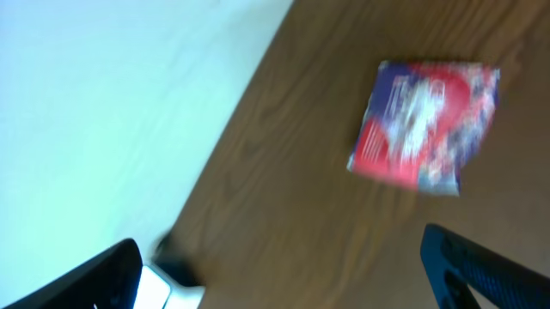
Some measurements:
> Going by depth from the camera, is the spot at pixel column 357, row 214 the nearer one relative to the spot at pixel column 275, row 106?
Yes.
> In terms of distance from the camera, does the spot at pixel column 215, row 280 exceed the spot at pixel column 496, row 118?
Yes.
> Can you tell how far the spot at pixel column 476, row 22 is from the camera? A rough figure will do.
32 cm.
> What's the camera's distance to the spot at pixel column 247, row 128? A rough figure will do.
52 cm.
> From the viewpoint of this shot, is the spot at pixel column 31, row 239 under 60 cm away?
Yes.
